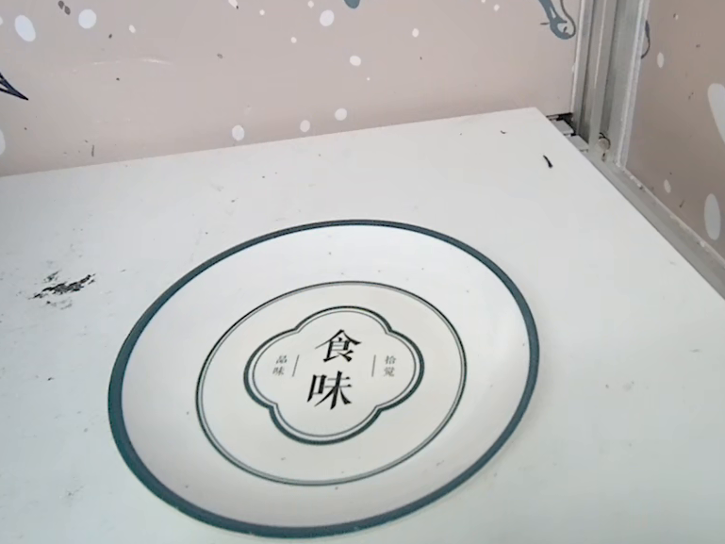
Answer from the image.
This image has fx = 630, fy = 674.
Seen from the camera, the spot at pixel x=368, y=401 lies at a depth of 28.0cm.
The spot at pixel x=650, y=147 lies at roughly 46.9cm from the camera.
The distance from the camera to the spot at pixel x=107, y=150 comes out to 48.8cm.
